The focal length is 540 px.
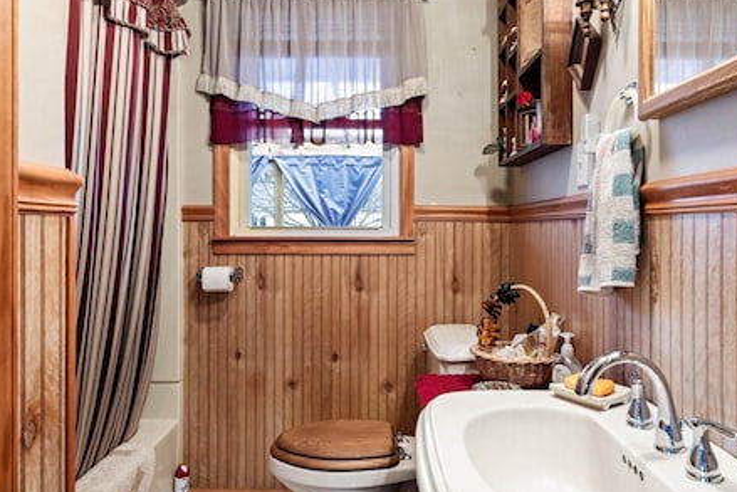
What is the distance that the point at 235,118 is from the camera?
90.9 inches

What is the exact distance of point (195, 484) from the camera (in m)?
2.35

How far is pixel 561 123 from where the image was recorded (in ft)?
5.21

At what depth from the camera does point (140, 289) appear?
1957 millimetres

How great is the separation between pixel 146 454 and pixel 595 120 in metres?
1.84

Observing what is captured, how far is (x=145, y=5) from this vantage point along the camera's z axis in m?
1.90

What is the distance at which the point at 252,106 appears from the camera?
2.31 m

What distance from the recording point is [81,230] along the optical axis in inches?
62.0

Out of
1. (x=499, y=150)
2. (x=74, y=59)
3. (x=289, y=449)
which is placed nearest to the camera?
(x=74, y=59)

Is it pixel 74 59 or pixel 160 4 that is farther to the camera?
pixel 160 4

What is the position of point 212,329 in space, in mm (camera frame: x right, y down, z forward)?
(-674, 362, 2346)

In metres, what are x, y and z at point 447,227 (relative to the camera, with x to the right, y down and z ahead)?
(0.35, -0.08, 2.35)

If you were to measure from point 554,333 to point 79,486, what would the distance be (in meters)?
1.47

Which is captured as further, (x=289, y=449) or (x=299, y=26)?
(x=299, y=26)

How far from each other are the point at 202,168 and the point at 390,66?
93 cm

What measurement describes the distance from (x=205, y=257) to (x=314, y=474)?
3.49 feet

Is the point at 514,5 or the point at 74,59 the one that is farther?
the point at 514,5

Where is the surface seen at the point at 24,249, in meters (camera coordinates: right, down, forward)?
(-0.55, 0.00, 0.88)

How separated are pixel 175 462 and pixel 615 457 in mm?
1895

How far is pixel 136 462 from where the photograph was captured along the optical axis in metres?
1.87

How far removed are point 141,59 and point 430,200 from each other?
1252mm

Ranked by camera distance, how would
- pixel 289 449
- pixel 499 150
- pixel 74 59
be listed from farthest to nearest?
pixel 499 150
pixel 289 449
pixel 74 59

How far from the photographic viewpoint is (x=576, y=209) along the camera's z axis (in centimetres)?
155
